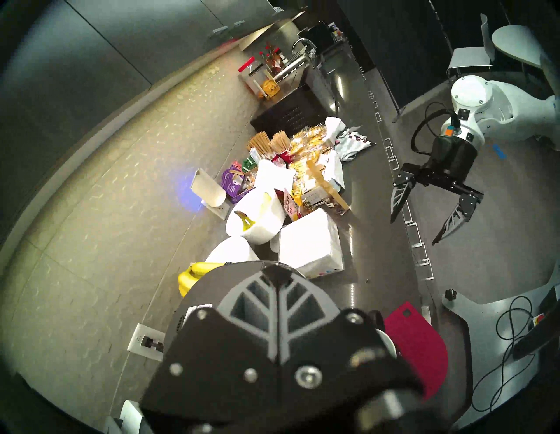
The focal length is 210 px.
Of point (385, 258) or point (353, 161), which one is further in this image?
point (353, 161)

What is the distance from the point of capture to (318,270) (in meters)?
0.595

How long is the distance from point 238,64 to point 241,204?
3.481 feet

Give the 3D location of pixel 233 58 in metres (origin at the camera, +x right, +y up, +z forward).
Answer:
(-0.292, 1.010, 1.258)

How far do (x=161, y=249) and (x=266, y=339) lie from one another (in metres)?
0.661

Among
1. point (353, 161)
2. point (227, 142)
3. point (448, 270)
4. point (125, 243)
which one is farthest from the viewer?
point (448, 270)

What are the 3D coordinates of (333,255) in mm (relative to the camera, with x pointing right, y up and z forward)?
(145, -106, 558)

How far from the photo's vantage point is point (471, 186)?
1280mm

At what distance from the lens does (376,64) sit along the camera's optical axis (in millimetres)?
1934

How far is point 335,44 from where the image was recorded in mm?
2482

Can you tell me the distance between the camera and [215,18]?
574 millimetres

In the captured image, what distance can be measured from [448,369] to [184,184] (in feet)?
4.658

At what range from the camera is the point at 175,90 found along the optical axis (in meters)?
0.825

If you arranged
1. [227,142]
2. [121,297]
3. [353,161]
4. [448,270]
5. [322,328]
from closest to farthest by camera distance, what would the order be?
[322,328] < [121,297] < [353,161] < [227,142] < [448,270]

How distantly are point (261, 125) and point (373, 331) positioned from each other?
45.90 inches

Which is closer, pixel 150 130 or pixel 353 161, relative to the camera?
pixel 150 130

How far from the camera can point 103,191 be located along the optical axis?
0.524m

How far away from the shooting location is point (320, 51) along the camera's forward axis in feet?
8.301

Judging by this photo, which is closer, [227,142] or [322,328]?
[322,328]

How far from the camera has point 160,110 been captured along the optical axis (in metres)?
0.744

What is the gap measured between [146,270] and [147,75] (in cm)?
48.7

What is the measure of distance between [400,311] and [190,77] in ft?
3.913

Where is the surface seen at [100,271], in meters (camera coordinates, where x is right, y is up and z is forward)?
(-0.447, -0.141, 0.468)
